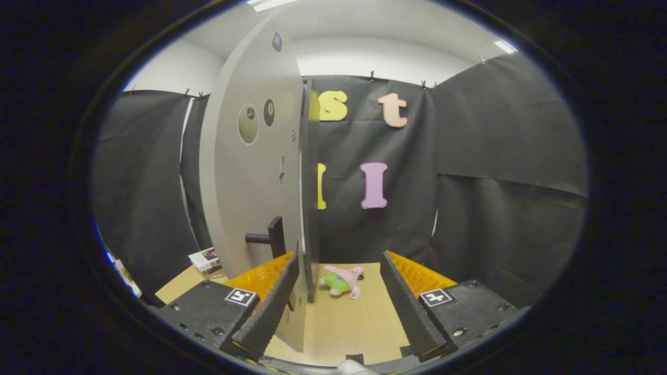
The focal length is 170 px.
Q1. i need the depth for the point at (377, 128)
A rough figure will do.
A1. 90 centimetres

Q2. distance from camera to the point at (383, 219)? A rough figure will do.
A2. 97 centimetres

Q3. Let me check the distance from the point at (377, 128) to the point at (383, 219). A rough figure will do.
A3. 62 centimetres

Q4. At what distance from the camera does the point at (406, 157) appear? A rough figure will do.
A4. 91 centimetres

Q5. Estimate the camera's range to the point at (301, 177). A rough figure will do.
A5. 45 centimetres

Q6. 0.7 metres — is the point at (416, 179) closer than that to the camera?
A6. no

